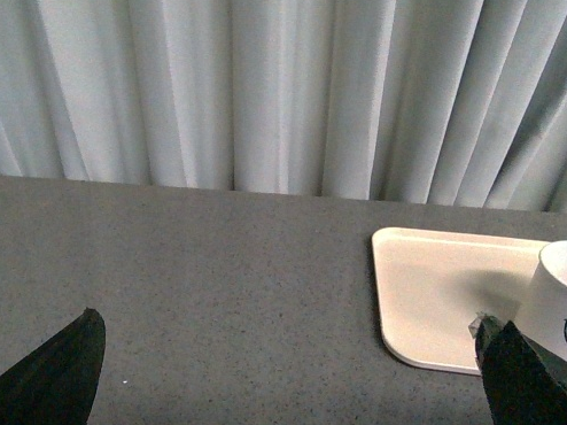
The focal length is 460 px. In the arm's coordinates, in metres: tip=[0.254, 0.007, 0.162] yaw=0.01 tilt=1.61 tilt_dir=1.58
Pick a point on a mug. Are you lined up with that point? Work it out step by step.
Mug: at (565, 310)
Where the gripper would land if lowered straight down: below the picture
Offset right in the picture: about 0.254 m
Offset up in the picture: about 0.215 m
Picture right, in the arm's axes = (cos(yaw), sin(yaw)) = (cos(0.01), sin(0.01)) = (1.000, 0.010)
Picture up, in the arm's axes = (-sin(yaw), cos(yaw)) = (-0.010, 1.000)
Move = offset right * picture right + offset up * picture up = 0.254 * (1.000, 0.010) + 0.215 * (-0.010, 1.000) = (0.252, 0.218) m
Goal = tip + move = (0.254, 0.007) + (0.252, 0.218) = (0.506, 0.225) m
Length of the move = sqrt(0.252^2 + 0.218^2) = 0.333 m
Lined up (within 0.02 m)? 0.333 >= 0.02, so no
